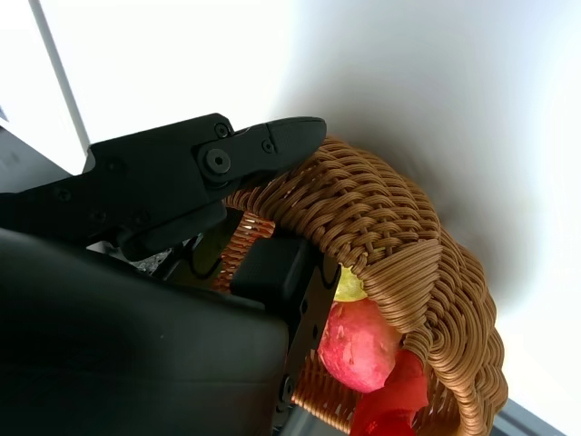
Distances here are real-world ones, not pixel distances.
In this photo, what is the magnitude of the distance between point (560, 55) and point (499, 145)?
44 mm

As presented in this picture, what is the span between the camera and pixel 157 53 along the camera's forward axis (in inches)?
9.59

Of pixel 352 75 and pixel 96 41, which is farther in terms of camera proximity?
pixel 96 41

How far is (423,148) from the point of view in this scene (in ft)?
0.616

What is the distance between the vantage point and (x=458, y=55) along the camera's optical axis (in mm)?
150

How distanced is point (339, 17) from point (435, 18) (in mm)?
43

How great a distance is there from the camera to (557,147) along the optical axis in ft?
0.504

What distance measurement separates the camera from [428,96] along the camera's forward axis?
16.8 cm

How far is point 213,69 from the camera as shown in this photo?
229 mm

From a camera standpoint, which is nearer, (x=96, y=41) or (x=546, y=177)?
(x=546, y=177)

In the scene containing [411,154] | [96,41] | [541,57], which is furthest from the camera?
[96,41]

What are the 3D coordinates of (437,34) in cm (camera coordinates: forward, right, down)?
(14.9, 6.0, -7.8)

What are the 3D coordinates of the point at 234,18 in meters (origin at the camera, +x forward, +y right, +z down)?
(0.193, -0.032, -0.110)

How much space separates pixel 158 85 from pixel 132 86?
0.109 ft

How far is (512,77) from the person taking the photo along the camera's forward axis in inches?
5.70

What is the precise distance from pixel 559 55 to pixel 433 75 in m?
0.046

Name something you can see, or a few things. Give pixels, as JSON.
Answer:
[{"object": "yellow-green fruit", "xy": [347, 287]}]

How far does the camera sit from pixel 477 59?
147 millimetres
